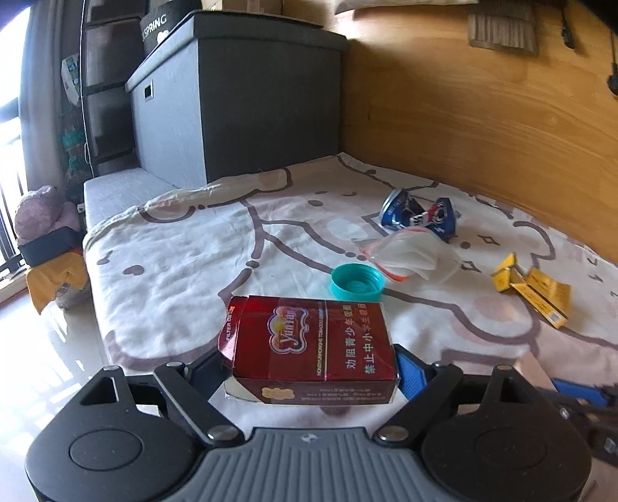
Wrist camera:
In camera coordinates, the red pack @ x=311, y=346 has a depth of 12.4 cm.
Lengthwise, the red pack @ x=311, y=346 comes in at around 7.9 cm.
